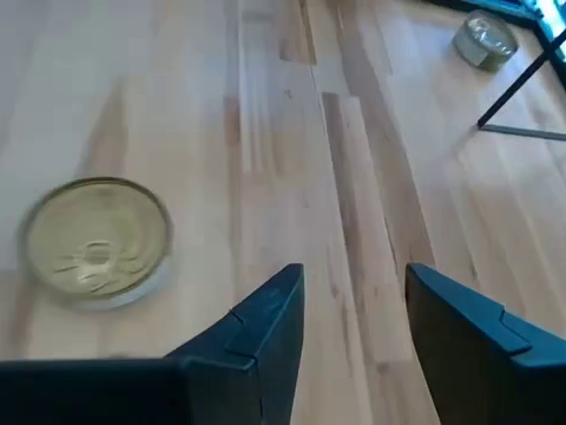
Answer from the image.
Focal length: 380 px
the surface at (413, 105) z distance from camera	43.9cm.
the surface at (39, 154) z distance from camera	31.0cm.
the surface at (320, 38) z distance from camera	45.8cm.
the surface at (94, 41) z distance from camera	37.5cm.
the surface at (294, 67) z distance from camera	42.3cm.
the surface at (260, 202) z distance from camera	33.2cm.
